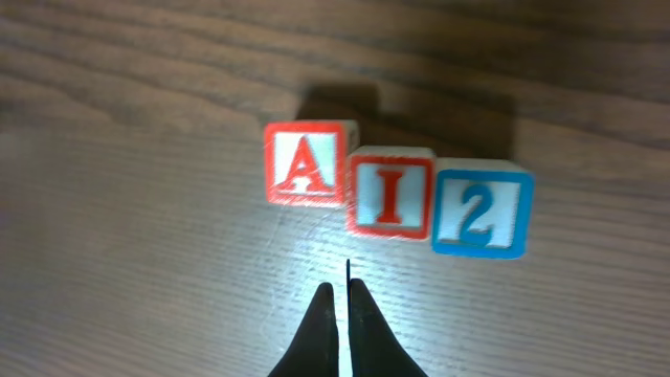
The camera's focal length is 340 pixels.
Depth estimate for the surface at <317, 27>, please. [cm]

14.0 centimetres.

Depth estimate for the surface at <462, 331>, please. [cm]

15.2 centimetres.

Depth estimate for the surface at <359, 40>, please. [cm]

13.8 centimetres.

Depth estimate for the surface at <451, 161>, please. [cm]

12.6 centimetres.

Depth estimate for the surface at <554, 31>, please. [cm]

12.2 centimetres.

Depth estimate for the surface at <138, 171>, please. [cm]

17.3 centimetres.

